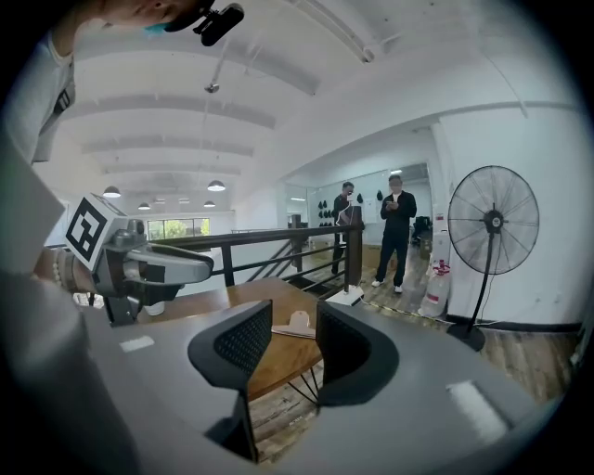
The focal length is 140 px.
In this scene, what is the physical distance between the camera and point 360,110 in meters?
1.379

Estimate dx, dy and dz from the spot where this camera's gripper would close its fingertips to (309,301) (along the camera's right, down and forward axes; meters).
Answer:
(0.070, 0.227, 0.443)

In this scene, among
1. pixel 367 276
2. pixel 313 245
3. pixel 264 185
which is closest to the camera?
pixel 367 276

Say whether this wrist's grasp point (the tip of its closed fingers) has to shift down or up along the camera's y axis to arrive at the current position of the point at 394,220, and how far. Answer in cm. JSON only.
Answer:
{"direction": "up", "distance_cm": 26.1}

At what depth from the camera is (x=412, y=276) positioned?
83.56 inches

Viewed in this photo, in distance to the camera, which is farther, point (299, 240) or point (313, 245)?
point (313, 245)

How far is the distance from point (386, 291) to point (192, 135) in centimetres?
553.1

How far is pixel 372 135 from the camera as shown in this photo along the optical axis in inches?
54.58

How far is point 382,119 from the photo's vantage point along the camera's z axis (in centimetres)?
119.7

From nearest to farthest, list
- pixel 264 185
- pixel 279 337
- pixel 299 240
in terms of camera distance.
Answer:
pixel 279 337 < pixel 299 240 < pixel 264 185

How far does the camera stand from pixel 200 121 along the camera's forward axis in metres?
2.445

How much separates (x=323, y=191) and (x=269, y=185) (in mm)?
1773

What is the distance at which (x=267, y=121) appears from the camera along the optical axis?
9.632 ft

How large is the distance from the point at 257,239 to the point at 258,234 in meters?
0.040

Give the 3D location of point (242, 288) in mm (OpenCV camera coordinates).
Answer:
(-277, 286, 702)

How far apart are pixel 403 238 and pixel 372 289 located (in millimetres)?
888

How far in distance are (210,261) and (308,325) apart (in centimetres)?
35.7

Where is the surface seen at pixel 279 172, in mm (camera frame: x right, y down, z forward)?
(-327, -1412, 2996)

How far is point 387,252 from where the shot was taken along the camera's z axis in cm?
191.7

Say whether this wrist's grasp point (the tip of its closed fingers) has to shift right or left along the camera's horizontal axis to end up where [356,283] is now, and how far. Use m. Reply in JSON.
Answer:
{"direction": "right", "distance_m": 0.880}

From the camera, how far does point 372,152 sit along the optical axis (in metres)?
2.920

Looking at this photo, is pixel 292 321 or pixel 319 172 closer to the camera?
pixel 292 321

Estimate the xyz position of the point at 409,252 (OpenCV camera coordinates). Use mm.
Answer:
(3682, 578, 3727)

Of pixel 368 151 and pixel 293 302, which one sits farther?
pixel 368 151

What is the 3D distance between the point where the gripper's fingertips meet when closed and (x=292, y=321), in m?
0.351

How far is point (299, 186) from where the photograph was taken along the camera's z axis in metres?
4.340

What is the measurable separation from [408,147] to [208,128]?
4778 mm
